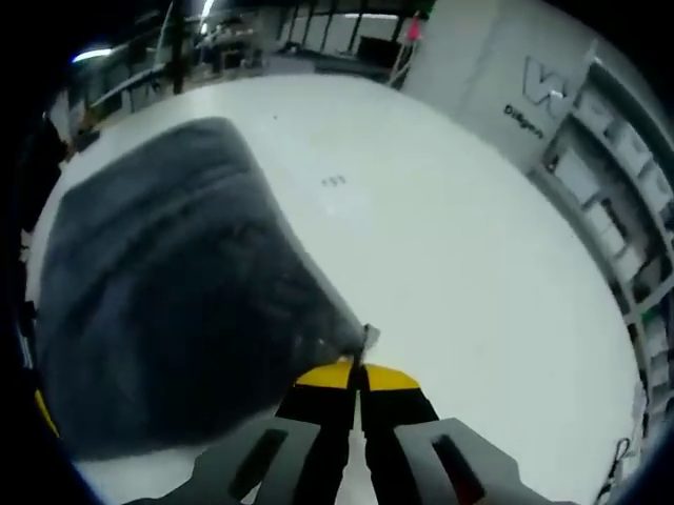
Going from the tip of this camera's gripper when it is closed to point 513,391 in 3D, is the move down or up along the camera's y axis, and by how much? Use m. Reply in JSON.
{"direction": "down", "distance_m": 0.053}

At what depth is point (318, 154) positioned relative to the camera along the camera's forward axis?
0.24 m

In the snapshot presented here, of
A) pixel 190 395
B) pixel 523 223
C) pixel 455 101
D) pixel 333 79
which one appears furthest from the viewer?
pixel 455 101

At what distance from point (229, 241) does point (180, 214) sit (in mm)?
58

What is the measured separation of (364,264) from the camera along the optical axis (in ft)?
0.54

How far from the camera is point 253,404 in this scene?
90 mm

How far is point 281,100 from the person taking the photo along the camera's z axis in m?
0.36

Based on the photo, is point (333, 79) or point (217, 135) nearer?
point (217, 135)

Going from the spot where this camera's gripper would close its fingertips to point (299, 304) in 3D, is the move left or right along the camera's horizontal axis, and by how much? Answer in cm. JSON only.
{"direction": "left", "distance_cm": 4.0}

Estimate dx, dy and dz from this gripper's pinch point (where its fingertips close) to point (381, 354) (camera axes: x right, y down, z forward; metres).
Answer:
(0.008, 0.002, 0.002)

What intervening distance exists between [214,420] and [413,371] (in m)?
0.12

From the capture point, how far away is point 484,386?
126mm

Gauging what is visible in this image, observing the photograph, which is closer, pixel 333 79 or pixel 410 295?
pixel 410 295

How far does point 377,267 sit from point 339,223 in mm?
50

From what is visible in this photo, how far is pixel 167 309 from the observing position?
0.318 feet

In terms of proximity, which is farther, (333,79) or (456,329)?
(333,79)

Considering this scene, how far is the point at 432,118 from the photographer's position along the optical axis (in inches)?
19.96

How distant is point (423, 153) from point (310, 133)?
0.592 feet

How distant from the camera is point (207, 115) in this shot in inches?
11.16

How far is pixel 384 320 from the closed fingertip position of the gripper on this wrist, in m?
0.03

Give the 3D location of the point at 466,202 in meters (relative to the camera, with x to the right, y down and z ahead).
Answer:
(0.151, -0.078, 0.256)

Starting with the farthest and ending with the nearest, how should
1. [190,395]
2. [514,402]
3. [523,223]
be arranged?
[523,223]
[514,402]
[190,395]

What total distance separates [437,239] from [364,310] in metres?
0.11

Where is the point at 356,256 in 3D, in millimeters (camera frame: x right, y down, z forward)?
(5, -5, 168)

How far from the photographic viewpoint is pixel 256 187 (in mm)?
182

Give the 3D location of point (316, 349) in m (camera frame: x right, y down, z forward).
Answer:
(-0.018, 0.047, 0.113)

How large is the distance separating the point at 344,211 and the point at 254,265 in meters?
0.10
